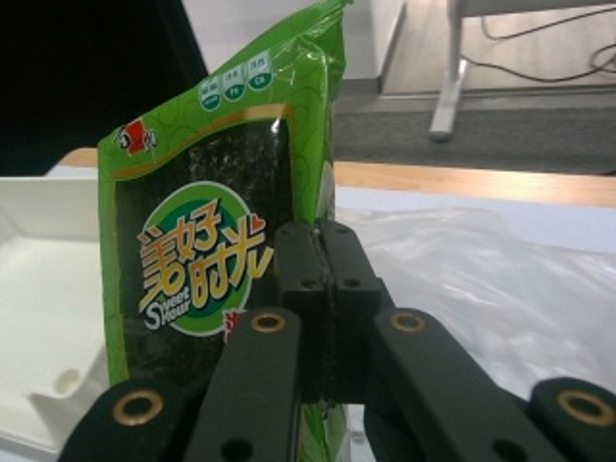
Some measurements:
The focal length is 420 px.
Using depth, how far is the packet at <205, 251> from the spot at <507, 122>? Roughly is fine. Tell me briefly.
Answer: Roughly 1519 millimeters.
Using depth, how far is the spot at <183, 268> from the spot at <187, 299>? Roughly is fine. Tell me briefly.
Answer: Roughly 11 millimeters.
Using depth, how far is the spot at <349, 145> from the spot at <532, 310>? Roughly is fine. Tell me briefly.
Answer: Roughly 1266 millimeters.
Using depth, how far is the spot at <35, 401> from the spot at <330, 27>? Roughly is fine. Tell me briefly.
Answer: Roughly 253 millimeters.
Camera-to-packet at <205, 251> range? Roughly is fine. Tell me briefly.
Answer: Looks like 135 millimeters.
the spot at <532, 310> or the spot at <183, 268> nearer to camera
Tell me briefly.
Answer: The spot at <183, 268>, by the look of it.
